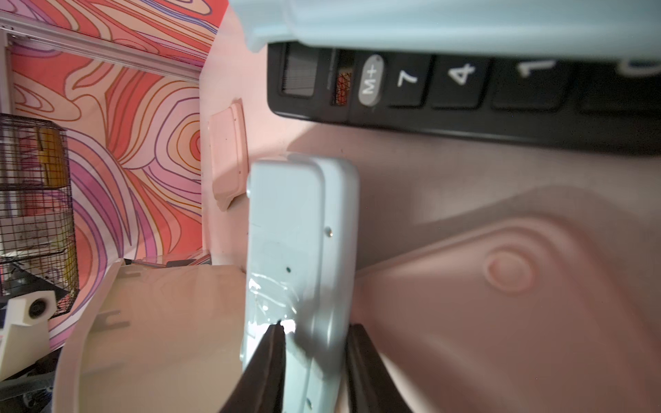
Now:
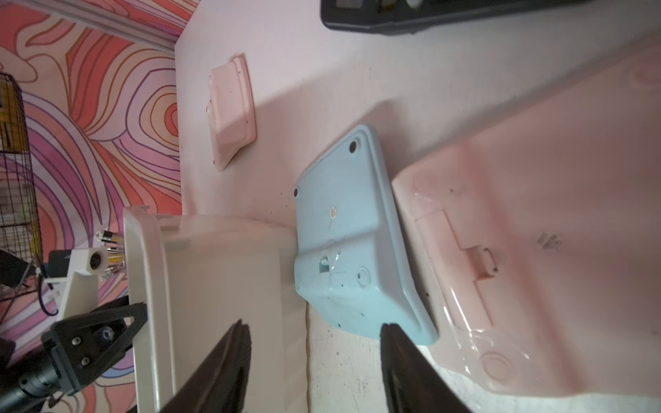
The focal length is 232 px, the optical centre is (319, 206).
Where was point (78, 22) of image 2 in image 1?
[116, 63]
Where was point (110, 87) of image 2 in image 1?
[141, 119]
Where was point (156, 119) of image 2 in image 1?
[182, 146]
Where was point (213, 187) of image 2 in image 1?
[221, 222]
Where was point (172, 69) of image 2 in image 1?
[197, 98]
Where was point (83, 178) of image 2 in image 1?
[116, 203]
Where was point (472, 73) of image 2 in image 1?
[450, 200]
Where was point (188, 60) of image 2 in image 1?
[207, 92]
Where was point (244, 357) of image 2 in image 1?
on the gripper
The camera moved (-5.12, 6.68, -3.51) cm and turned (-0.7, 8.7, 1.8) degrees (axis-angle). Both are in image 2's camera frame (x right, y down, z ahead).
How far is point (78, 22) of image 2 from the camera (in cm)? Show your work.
In image 1: (116, 63)
Lens distortion: small, but non-square pixels can throw off triangulation
Estimated depth ~ 52.7 cm
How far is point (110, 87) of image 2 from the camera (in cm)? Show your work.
In image 1: (141, 119)
Lens distortion: small, but non-square pixels can throw off triangulation
Estimated depth ~ 57.0 cm
